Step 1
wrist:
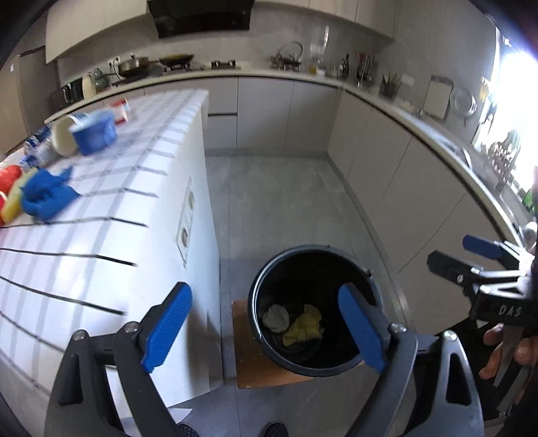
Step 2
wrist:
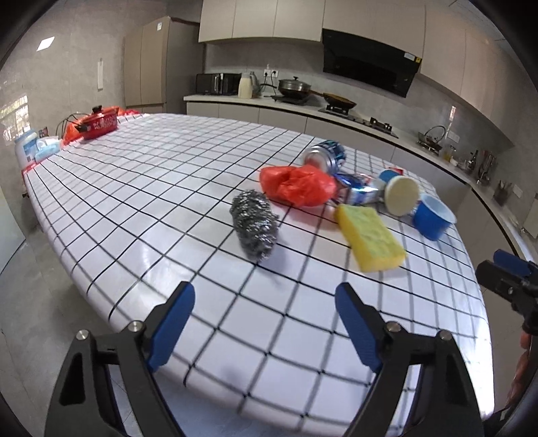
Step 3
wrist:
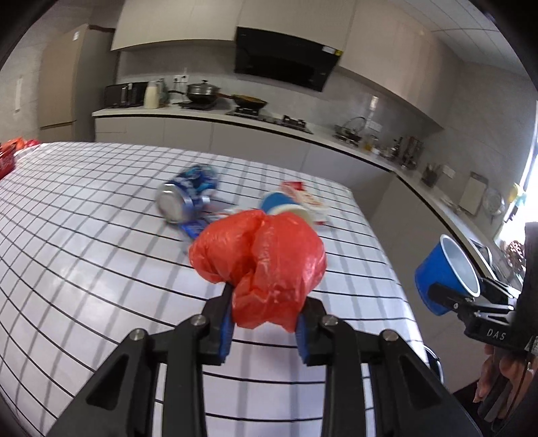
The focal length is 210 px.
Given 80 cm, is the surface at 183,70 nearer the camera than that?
nope
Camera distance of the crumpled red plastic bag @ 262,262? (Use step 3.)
8.9 cm
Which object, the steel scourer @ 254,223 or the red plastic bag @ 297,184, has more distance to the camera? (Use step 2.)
the red plastic bag
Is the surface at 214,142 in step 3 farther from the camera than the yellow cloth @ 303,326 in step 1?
yep
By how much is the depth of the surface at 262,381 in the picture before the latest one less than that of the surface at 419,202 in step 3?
108.8 cm
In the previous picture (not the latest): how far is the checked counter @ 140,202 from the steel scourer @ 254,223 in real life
18.1 cm
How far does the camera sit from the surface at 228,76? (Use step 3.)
156.6 cm
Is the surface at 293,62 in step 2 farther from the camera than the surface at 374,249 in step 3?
yep
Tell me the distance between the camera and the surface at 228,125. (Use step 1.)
156.8 cm
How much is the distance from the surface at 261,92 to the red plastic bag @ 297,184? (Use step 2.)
218.3 cm
